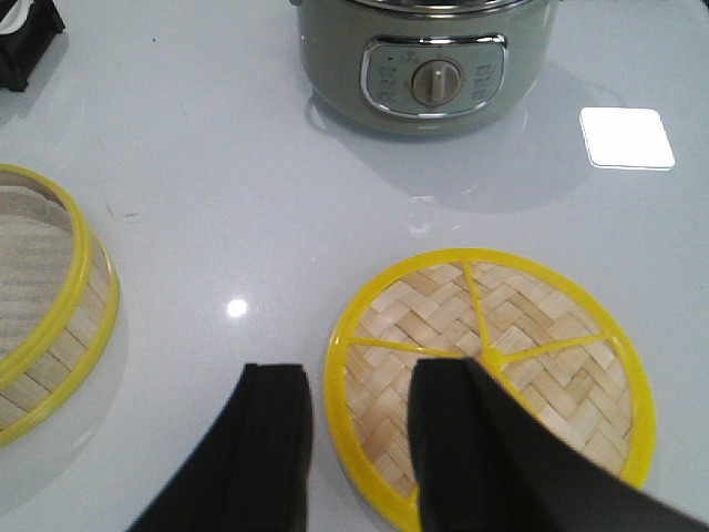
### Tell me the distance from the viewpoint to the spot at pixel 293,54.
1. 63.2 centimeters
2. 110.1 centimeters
1.

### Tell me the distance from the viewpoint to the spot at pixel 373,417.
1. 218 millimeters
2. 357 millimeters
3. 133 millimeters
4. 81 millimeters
2.

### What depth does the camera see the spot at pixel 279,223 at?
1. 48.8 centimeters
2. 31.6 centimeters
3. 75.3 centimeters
1.

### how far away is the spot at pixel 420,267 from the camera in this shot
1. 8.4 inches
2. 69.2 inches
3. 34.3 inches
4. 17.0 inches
4.

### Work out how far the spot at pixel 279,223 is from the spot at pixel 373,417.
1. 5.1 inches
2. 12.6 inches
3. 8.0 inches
3.

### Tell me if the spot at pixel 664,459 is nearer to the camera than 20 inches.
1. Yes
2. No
1.

